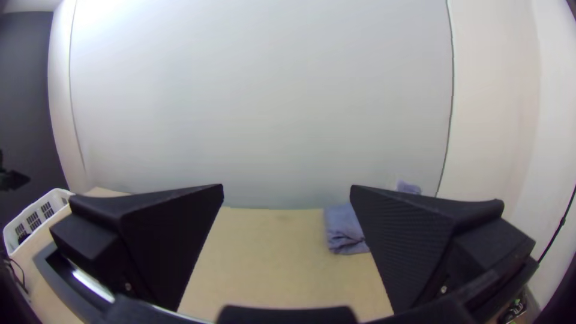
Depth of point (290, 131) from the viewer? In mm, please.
635 millimetres.

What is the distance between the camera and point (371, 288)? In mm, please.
285 millimetres.

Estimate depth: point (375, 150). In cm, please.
63.5 centimetres.

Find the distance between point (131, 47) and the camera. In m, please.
0.581 metres.

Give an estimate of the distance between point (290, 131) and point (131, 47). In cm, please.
71.8 centimetres.

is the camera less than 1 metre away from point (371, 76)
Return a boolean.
True

